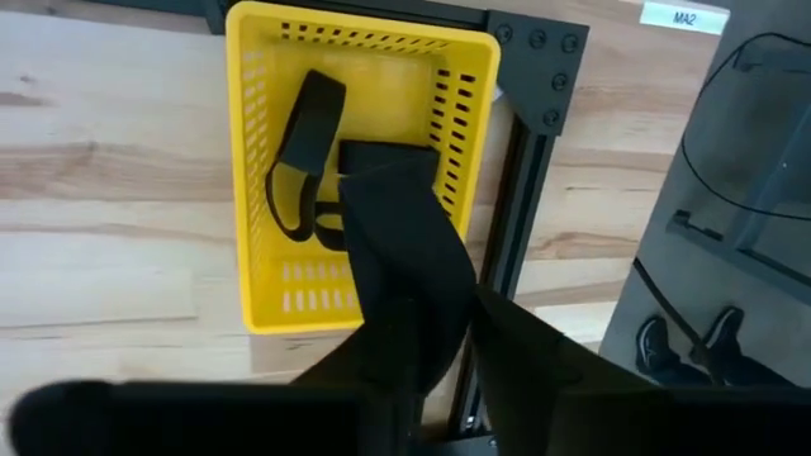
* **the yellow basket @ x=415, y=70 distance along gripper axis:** 0.15 m
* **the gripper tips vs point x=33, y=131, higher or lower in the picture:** lower
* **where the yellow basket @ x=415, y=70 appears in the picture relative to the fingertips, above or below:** above
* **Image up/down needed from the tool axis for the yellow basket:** up
